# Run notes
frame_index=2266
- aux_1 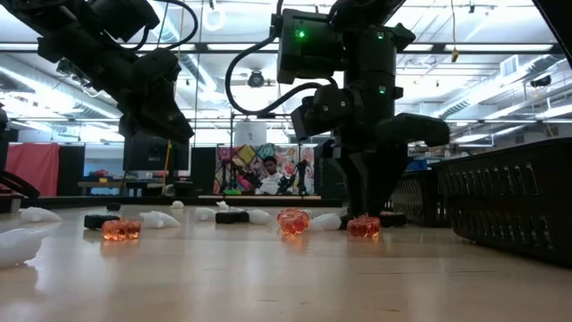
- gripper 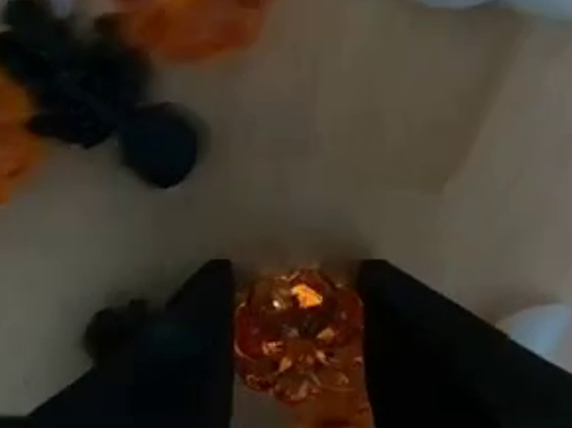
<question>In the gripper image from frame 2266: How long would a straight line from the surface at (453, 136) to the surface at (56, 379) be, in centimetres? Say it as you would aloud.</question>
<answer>eight centimetres</answer>
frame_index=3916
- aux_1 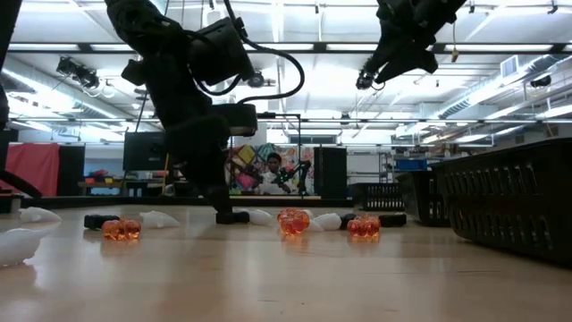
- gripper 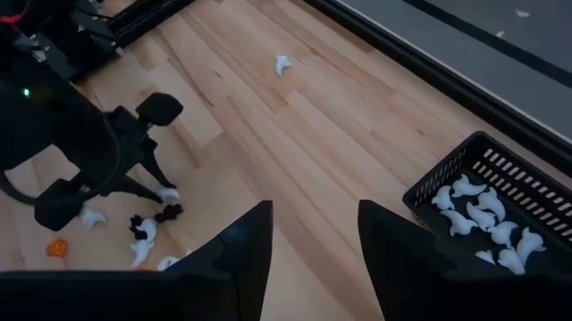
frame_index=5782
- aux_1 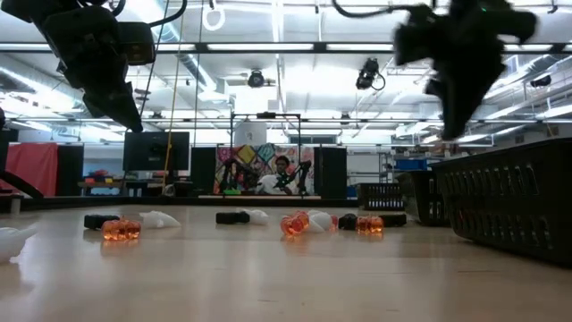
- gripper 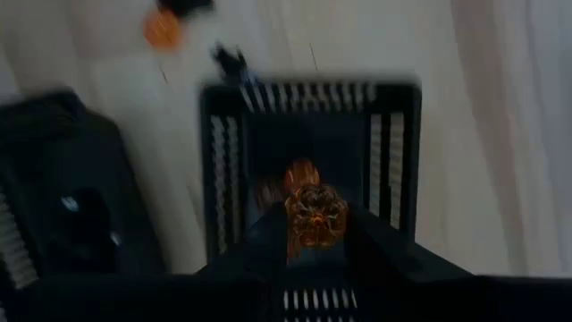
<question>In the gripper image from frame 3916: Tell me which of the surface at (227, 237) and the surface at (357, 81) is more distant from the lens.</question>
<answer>the surface at (357, 81)</answer>
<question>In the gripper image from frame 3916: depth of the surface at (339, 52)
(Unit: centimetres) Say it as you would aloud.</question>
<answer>forty-five centimetres</answer>
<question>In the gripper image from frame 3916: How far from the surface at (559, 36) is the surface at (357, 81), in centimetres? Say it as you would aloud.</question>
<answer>one hundred sixty-two centimetres</answer>
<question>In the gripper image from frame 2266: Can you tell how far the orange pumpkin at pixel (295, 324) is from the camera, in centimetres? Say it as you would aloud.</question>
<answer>ten centimetres</answer>
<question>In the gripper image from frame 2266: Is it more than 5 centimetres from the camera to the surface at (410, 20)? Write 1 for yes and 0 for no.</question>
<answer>1</answer>
